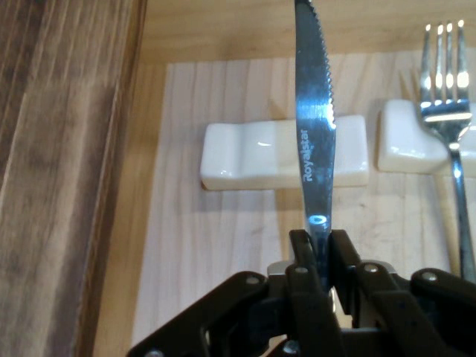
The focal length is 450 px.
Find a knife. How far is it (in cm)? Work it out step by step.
Pixel: (316, 142)
Edge pixels: (296, 143), (334, 142)
Span in pixels = √((334 − 296)² + (143 − 142)²) = 38 px
True span ≈ 1.5 cm
Depth = focal length × true span ÷ span in pixels = 450 × 1.5 ÷ 38 = 17.8 cm
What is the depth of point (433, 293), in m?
0.128
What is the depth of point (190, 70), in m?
0.339
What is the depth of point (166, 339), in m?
0.106
